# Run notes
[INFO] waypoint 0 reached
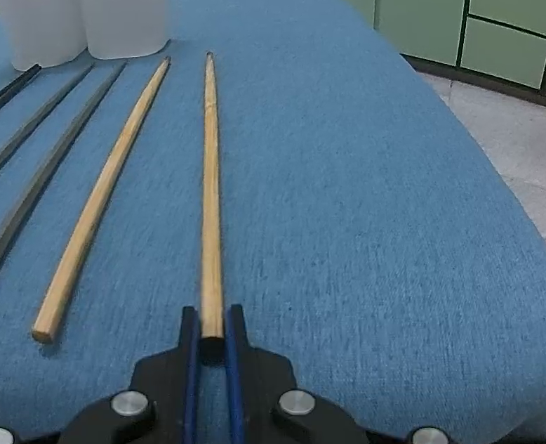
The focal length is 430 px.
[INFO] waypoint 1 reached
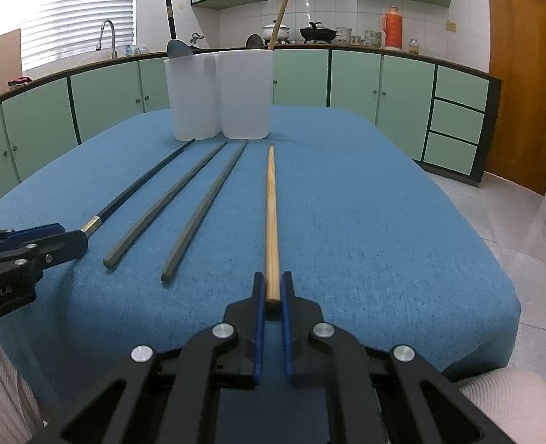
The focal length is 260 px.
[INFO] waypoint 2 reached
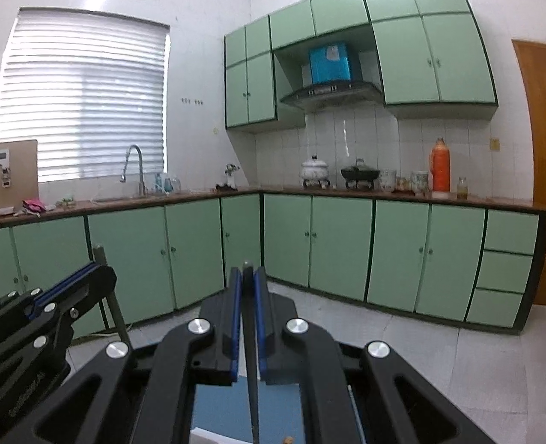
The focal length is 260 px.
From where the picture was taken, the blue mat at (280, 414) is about 0.382 m away.
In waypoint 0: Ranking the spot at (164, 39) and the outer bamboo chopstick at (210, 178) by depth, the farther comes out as the spot at (164, 39).
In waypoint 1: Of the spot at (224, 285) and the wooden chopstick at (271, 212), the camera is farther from the wooden chopstick at (271, 212).
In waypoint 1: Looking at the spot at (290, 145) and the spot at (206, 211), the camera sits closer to the spot at (206, 211).
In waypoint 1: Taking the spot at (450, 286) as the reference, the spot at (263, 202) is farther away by 0.075 m.
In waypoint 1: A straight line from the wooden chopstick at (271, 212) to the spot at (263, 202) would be 0.027 m long.
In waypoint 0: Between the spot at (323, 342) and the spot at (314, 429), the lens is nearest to the spot at (314, 429).
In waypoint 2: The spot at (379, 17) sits 1.295 m from the camera.
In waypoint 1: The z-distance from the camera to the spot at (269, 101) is 0.323 m.
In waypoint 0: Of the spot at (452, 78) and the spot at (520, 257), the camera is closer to the spot at (520, 257).
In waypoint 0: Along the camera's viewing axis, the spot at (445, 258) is 0.151 m out.
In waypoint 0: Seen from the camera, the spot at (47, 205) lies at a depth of 0.167 m.
